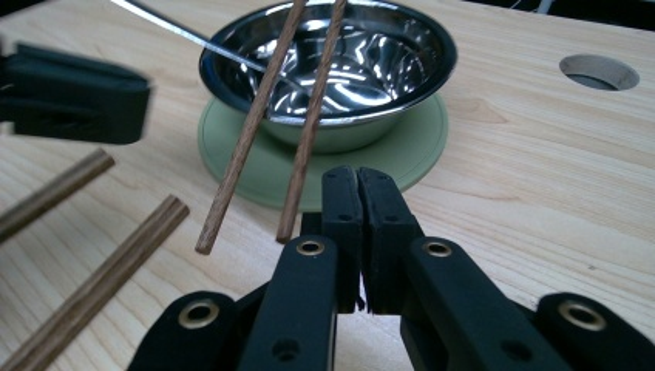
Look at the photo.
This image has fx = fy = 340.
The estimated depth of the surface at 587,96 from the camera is 22.7 cm.
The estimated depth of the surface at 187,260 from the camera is 15.9 cm.
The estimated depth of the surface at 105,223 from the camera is 17.7 cm.
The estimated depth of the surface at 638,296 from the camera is 13.8 cm.
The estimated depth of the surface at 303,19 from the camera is 22.8 cm.
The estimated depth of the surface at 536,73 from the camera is 24.9 cm.
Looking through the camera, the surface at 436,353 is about 6.2 cm away.
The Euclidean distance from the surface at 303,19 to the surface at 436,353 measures 22.3 cm.
